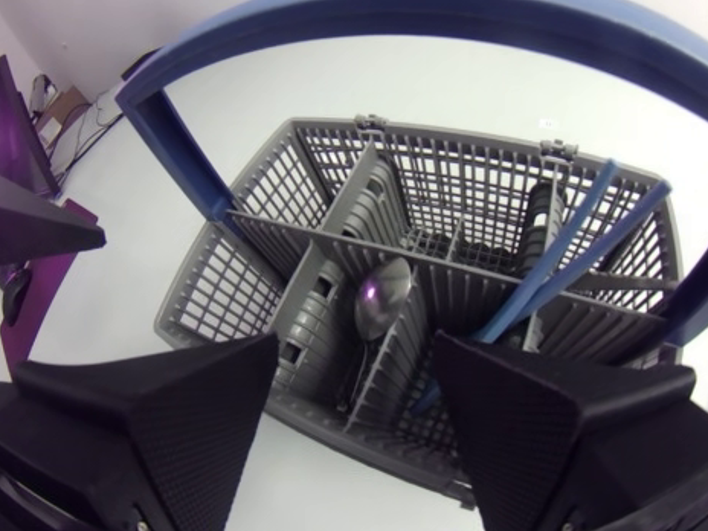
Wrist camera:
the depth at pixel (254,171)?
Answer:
about 19.1 cm
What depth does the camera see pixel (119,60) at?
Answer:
about 95.3 cm
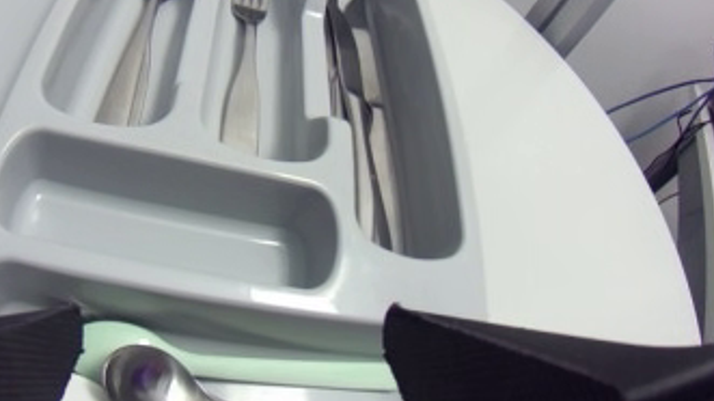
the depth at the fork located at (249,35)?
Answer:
about 27.8 cm
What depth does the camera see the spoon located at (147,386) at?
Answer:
about 14.3 cm
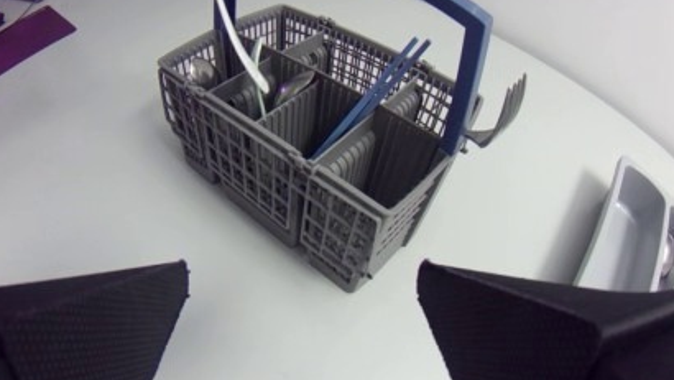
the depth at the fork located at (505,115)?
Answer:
about 18.2 cm
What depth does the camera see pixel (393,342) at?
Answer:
about 26.5 cm
